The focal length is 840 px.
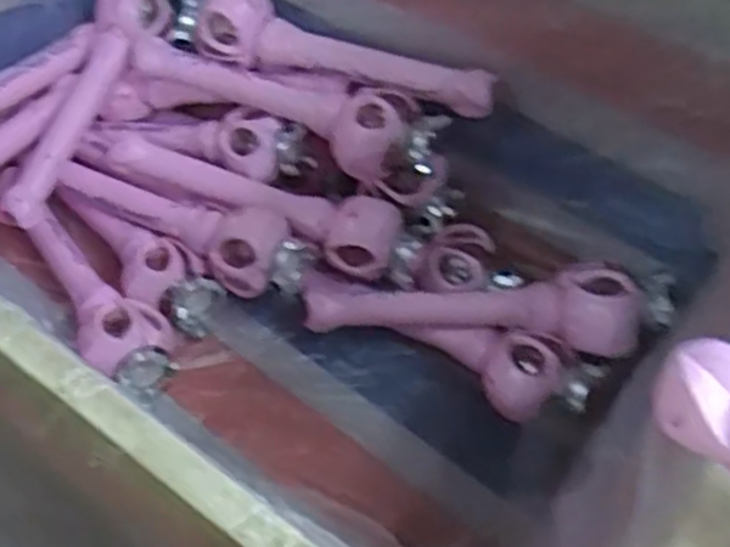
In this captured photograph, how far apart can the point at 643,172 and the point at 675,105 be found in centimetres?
8.2

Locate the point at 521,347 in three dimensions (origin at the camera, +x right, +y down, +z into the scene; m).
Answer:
(0.153, 0.076, 0.899)

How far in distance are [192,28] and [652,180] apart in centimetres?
50.1

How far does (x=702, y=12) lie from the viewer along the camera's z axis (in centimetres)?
74.9

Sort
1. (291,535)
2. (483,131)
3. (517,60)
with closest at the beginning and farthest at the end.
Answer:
(291,535)
(517,60)
(483,131)

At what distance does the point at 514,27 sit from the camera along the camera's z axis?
81.4 centimetres

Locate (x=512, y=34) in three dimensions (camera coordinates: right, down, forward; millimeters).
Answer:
(132, -222, 820)

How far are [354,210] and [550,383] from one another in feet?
0.860

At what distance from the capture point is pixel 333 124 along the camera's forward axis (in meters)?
0.904

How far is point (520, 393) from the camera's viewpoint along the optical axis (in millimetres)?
896

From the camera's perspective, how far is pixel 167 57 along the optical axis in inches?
36.93

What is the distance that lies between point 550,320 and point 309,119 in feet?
1.076

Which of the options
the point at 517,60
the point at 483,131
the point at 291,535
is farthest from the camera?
the point at 483,131

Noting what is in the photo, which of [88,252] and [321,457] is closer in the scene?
[321,457]

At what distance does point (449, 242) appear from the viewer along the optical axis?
0.977m

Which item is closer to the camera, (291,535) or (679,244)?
(291,535)

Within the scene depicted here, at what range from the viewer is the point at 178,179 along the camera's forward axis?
927 millimetres

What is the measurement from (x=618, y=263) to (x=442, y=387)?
8.76 inches

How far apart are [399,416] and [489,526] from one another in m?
0.144

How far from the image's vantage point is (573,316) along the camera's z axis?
85.7cm

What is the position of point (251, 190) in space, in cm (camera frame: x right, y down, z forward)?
(-12.7, -9.1, 91.4)

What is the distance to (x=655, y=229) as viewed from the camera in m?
0.891
